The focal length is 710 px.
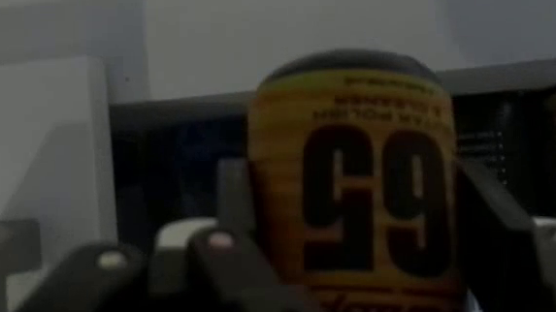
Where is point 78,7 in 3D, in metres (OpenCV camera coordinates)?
(-0.074, -0.055, 0.254)

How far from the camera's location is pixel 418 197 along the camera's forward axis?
14.8 cm

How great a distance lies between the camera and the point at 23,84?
0.233 meters

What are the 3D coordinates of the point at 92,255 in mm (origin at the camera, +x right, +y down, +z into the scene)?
(-31, 16, 116)

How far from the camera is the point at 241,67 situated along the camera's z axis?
9.80 inches

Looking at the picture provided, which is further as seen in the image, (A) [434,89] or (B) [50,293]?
(A) [434,89]

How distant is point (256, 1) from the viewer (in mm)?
249

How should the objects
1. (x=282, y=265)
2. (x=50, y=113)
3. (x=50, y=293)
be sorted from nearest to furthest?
(x=50, y=293), (x=282, y=265), (x=50, y=113)

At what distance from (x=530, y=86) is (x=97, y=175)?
0.611 feet

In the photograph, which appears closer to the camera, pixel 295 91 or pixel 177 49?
pixel 295 91

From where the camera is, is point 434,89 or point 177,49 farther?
point 177,49

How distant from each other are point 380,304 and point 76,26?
0.543 feet

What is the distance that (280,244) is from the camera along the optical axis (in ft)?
0.479

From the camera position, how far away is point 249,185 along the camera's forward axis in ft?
0.495

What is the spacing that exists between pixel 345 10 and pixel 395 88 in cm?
10.1

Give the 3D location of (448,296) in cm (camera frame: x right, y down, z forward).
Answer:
(3.4, 2.8, 14.7)

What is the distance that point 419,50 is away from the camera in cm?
24.5

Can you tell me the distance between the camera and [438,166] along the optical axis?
0.153m

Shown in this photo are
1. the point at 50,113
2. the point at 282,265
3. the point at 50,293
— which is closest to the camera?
the point at 50,293

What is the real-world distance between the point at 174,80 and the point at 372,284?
13.3 cm

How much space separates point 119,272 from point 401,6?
164 mm

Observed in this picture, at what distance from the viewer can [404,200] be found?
146 mm

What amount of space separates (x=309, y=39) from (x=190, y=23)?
0.042m
